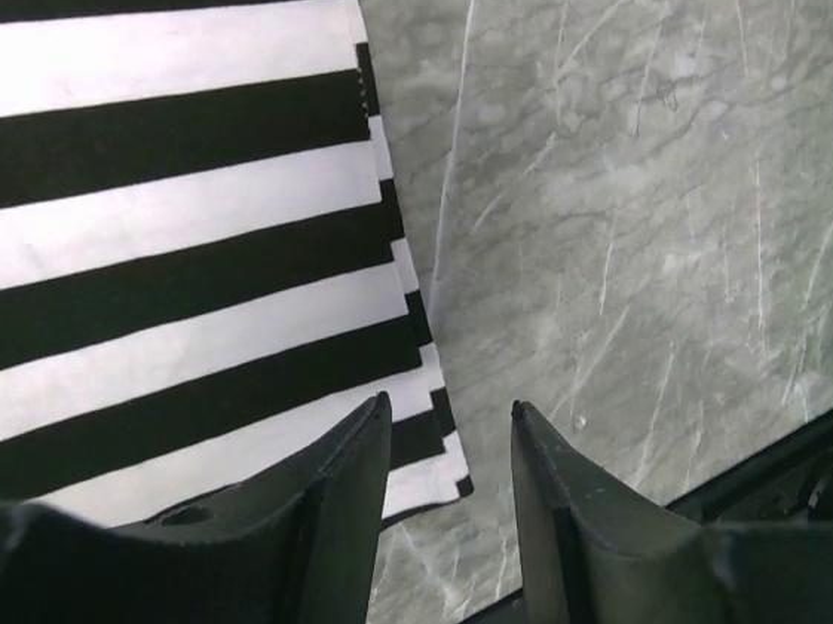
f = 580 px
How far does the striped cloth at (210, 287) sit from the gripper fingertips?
8.0 cm.
